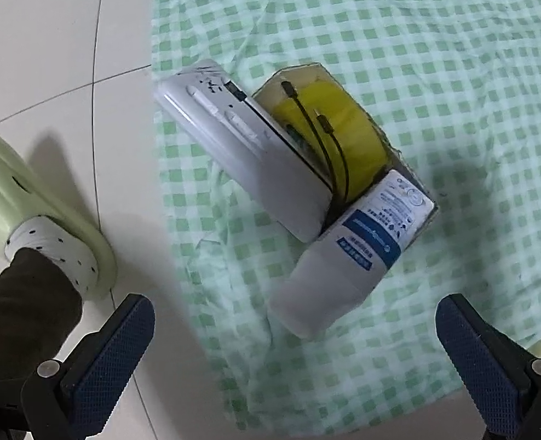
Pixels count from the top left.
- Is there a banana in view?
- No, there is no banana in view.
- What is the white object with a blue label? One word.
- Bottle
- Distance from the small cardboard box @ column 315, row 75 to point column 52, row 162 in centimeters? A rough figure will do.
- 33 centimeters
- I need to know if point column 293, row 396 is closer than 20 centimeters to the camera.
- no
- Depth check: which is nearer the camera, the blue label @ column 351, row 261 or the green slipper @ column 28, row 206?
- I'd say the blue label.
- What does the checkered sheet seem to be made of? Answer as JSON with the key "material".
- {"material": "fabric"}
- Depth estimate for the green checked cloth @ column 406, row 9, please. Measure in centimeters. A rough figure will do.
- Depth: 31 centimeters.
